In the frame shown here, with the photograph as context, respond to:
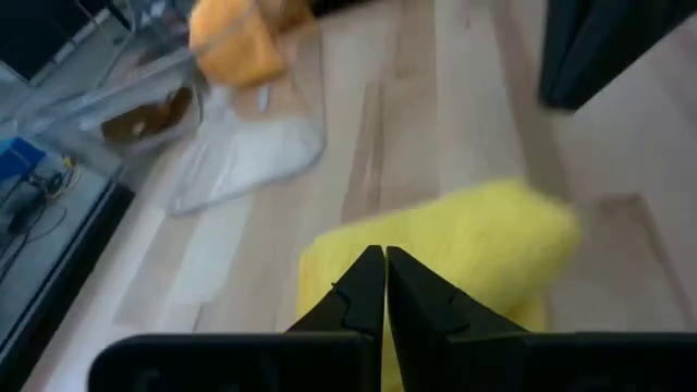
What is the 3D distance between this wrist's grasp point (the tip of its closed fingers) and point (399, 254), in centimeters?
1.2

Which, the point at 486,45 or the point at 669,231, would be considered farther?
the point at 486,45

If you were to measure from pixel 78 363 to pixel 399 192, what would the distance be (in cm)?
22.9

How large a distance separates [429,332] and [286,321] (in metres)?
0.14

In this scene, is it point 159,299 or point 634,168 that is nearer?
point 634,168

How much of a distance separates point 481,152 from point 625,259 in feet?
0.28

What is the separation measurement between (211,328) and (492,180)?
17.7 centimetres

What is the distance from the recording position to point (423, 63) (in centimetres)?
27.1

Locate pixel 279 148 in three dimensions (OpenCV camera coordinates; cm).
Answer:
(-5.6, -4.0, 27.6)

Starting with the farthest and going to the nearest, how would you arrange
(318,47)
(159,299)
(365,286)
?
1. (318,47)
2. (159,299)
3. (365,286)

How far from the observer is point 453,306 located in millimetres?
67

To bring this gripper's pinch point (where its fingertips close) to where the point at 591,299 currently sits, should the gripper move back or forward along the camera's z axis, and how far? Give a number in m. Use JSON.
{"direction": "forward", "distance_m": 0.029}

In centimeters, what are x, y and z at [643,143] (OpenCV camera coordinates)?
(14.1, -2.7, 16.8)

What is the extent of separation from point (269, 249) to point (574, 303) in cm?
16.1

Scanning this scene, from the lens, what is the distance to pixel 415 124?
0.23 metres

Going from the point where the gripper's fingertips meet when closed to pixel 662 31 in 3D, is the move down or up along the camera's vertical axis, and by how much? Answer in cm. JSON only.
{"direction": "up", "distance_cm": 7.0}

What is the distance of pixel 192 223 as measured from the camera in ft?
0.86

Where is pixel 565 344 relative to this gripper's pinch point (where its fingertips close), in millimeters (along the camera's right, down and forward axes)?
(11, -5, -75)

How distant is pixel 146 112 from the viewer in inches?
14.36

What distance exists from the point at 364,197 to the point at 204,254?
0.382 feet

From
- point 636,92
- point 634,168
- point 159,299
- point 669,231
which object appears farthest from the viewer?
point 159,299

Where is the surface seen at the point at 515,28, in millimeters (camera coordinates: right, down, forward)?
(119, -123, 253)

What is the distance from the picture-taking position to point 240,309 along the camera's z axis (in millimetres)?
200

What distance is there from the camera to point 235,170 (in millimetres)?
280

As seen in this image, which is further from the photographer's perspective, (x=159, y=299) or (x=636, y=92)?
(x=159, y=299)

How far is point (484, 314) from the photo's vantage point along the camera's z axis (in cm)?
6.4

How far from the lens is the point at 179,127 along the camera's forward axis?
36.2 centimetres
